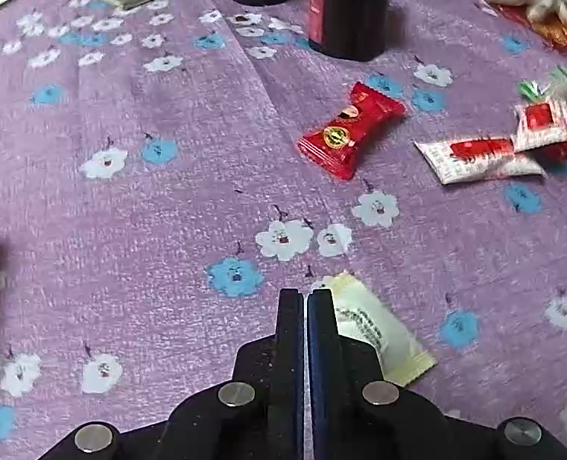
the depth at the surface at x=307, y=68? 11.7 inches
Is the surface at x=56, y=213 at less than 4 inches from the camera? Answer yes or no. No
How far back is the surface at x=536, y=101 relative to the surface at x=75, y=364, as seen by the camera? 3.9 inches
